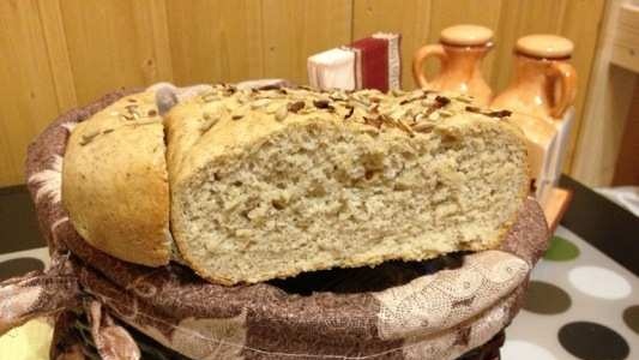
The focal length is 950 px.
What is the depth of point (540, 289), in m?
0.582
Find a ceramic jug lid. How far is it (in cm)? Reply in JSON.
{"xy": [544, 46], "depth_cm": 58.7}
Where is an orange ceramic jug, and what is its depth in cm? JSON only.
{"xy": [457, 61], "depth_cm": 61.6}
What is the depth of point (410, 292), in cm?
41.5
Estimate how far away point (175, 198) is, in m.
0.401
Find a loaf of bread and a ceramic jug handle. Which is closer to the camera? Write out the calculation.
Loaf of bread: pixel (335, 179), depth ≈ 42.2 cm
Ceramic jug handle: pixel (565, 89), depth ≈ 58.2 cm
Compare the depths: 42.2 < 58.2
Closer: loaf of bread
